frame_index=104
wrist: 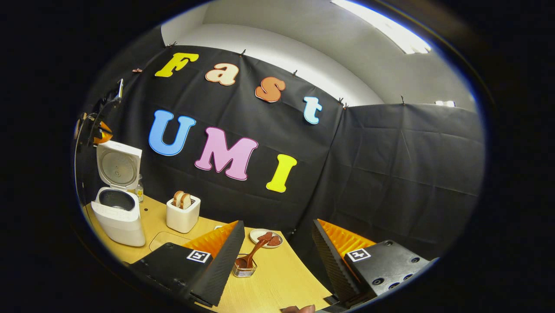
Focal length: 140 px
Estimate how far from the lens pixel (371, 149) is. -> That's 34.4 in.
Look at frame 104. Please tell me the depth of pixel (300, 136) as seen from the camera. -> Pixel (300, 136) sits about 42.2 in away.
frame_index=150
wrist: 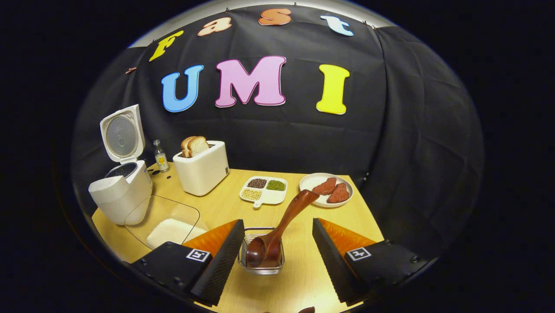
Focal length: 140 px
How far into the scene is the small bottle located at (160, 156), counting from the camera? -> Looks like 20.7 in.
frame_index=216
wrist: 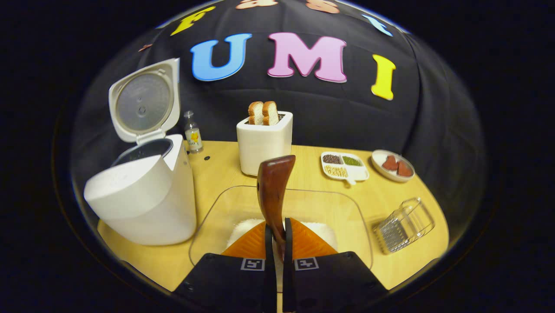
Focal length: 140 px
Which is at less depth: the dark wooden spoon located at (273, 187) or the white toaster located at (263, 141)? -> The dark wooden spoon, I think.
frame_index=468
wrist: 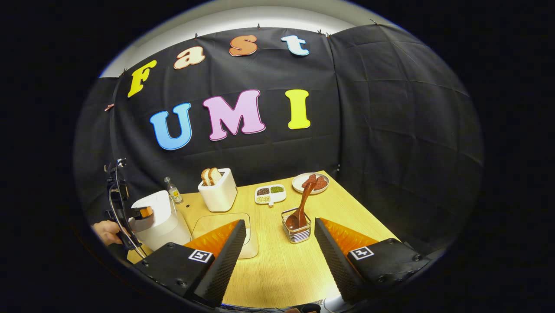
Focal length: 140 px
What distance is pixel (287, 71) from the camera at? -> Roughly 30.2 in.
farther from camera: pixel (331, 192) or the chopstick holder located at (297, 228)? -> Probably pixel (331, 192).
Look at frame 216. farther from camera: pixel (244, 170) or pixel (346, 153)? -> Pixel (346, 153), I'd say.
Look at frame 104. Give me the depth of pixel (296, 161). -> About 41.7 in from the camera.
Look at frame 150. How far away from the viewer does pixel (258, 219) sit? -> 13.9 in.
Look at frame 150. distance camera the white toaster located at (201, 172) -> 16.2 in from the camera.
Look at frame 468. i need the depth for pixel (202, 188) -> 21.0 in from the camera.
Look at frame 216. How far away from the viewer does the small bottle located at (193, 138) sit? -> 18.7 in from the camera.
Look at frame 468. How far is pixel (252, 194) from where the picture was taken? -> Roughly 28.0 in from the viewpoint.
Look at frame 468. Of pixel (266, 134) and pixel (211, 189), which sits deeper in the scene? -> Looks like pixel (266, 134).
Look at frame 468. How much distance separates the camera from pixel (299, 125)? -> Looks like 35.4 in.
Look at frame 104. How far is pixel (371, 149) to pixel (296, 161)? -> Close to 23.5 in.
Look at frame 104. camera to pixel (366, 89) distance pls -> It's about 68.3 in away.
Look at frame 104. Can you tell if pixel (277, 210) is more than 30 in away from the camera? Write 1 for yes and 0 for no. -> 1
